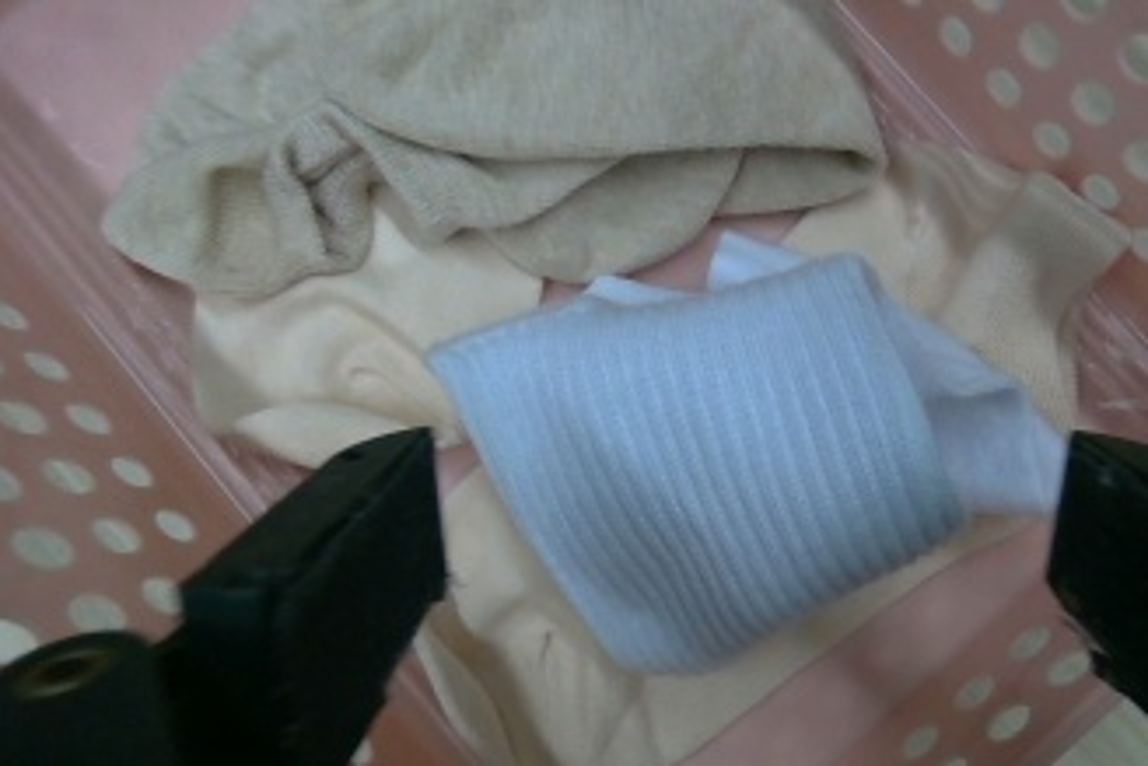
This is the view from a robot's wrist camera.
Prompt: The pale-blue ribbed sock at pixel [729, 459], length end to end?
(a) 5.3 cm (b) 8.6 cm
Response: (b)

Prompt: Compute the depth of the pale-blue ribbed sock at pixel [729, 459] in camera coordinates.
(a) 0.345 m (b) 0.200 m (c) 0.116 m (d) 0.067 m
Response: (c)

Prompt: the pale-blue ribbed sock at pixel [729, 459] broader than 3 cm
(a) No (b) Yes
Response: (b)

